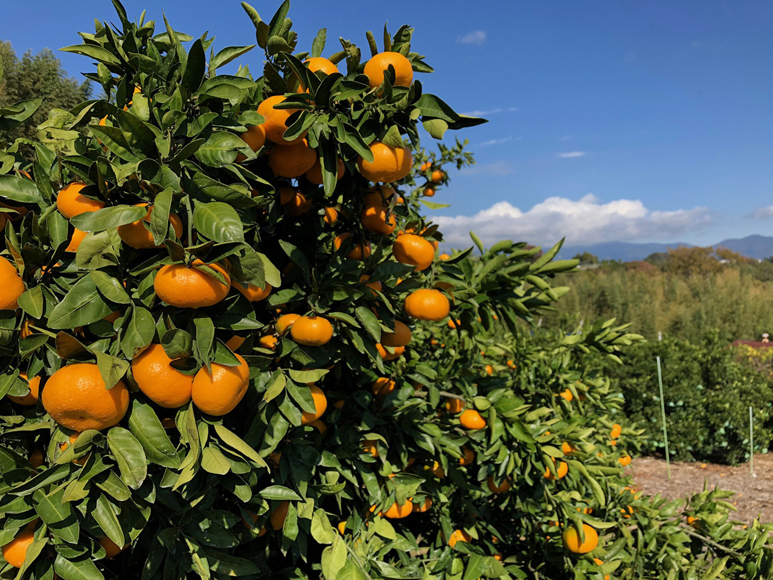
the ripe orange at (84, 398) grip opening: 77 mm
